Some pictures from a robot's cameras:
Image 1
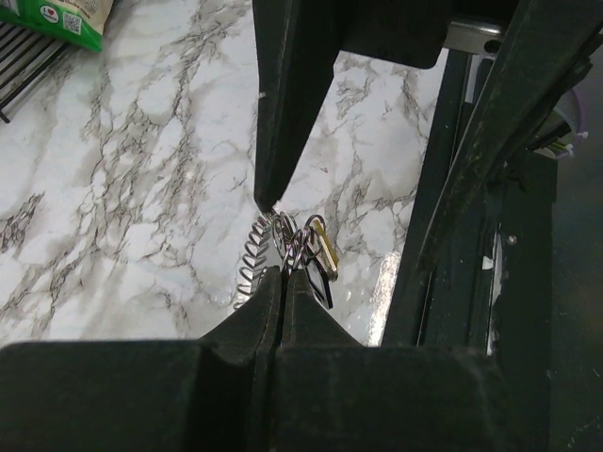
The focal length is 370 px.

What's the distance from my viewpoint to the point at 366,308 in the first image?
about 14 inches
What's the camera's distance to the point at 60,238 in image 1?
about 14 inches
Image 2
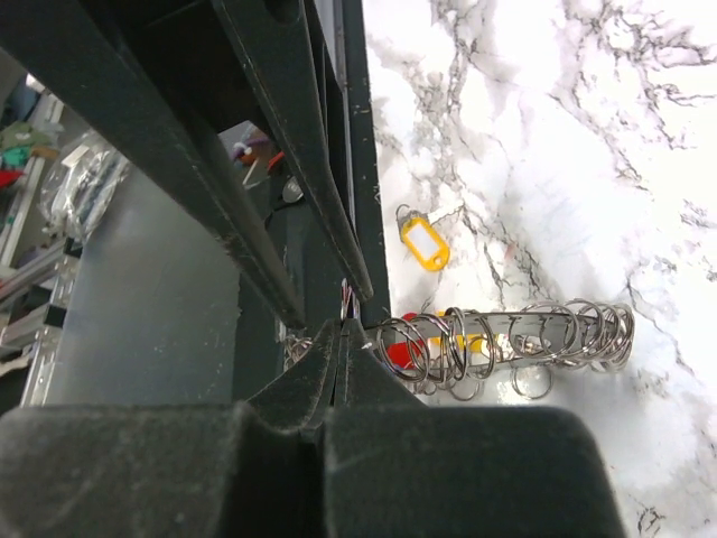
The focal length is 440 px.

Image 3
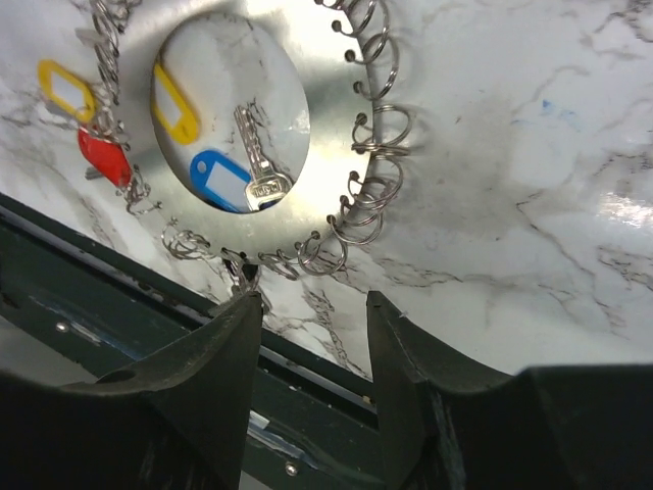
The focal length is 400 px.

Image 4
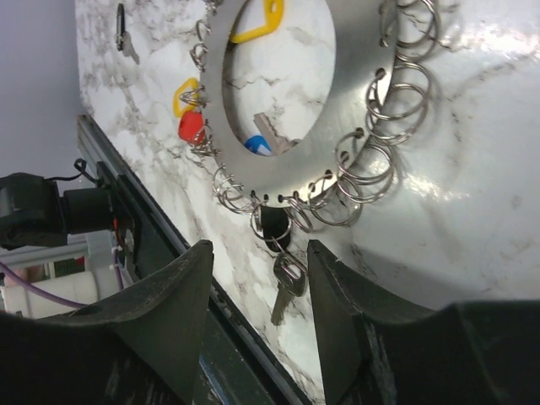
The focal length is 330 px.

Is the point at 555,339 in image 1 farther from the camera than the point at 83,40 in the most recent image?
no
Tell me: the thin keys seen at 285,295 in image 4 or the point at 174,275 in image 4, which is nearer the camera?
the point at 174,275 in image 4
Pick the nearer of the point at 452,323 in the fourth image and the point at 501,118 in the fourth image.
the point at 452,323 in the fourth image
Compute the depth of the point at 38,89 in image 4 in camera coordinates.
about 24 inches
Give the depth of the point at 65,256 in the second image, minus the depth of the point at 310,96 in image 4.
21 inches
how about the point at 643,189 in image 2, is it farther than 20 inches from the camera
no
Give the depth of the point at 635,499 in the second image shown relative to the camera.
about 8 inches
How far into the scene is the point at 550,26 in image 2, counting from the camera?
about 13 inches
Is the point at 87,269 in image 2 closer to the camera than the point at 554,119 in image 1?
no
